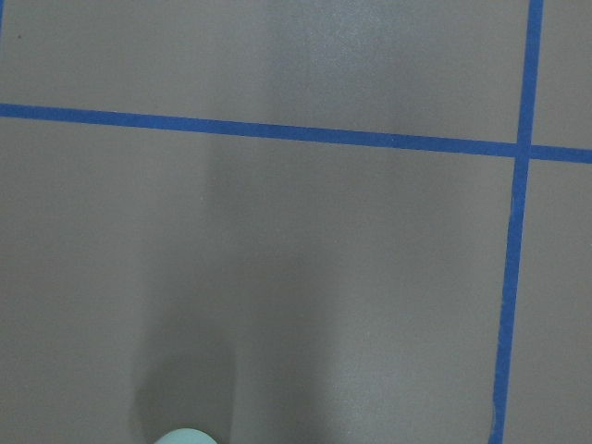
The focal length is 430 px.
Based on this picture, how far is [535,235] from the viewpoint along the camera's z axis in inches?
12.12

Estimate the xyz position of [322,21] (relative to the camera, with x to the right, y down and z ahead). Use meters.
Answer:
(0.019, -0.147, 0.315)

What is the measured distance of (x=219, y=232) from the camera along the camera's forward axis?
0.319 m

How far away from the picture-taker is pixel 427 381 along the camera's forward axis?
12.24 inches

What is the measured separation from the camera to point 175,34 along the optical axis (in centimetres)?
32.1

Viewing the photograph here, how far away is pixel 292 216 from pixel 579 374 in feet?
0.775

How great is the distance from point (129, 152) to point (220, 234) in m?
0.093

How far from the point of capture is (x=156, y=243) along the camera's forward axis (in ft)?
1.053

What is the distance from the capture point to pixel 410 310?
31.2cm

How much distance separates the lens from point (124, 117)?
0.322 metres

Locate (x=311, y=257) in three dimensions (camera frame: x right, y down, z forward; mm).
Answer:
(11, 28, 315)

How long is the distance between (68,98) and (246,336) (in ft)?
0.739

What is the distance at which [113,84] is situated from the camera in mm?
323

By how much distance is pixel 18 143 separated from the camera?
1.070 feet

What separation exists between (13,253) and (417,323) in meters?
0.310

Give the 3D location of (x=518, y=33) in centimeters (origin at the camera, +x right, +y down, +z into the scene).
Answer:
(16.1, -13.5, 30.8)

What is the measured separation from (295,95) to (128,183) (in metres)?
0.142

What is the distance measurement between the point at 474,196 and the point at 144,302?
10.07 inches
